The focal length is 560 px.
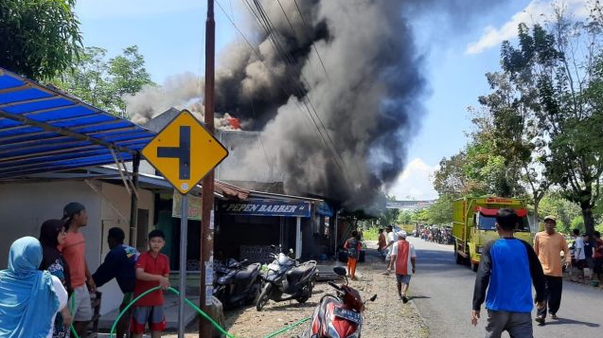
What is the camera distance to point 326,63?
94.2ft

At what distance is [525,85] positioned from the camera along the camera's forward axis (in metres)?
24.6

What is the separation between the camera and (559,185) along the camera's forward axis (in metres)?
23.6

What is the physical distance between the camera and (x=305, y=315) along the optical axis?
32.6 ft

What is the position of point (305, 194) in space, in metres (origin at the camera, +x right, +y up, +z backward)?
(0.17, -1.16, -25.50)

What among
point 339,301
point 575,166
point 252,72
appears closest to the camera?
point 339,301

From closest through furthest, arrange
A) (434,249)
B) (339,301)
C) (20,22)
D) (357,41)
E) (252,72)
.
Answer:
(339,301) < (20,22) < (357,41) < (252,72) < (434,249)

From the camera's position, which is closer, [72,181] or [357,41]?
[72,181]

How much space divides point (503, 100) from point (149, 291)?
24383 millimetres

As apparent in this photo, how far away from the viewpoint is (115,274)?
6154 millimetres

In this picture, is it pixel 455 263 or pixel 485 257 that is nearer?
pixel 485 257

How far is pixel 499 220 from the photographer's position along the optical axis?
199 inches

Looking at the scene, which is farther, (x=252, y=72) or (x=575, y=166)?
(x=252, y=72)

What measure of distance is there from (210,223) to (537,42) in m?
21.1

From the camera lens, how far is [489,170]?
35.1m

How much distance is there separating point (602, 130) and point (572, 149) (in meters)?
3.74

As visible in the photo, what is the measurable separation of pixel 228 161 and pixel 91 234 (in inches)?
820

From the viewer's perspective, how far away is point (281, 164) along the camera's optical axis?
85.2ft

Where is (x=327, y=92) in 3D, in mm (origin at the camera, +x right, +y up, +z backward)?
(1272, 3822, -28059)

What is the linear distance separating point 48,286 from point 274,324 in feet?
19.6

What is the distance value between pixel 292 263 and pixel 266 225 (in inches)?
326

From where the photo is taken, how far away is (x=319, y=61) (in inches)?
1163

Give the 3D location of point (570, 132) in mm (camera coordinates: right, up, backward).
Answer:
(9194, 1263, -19269)
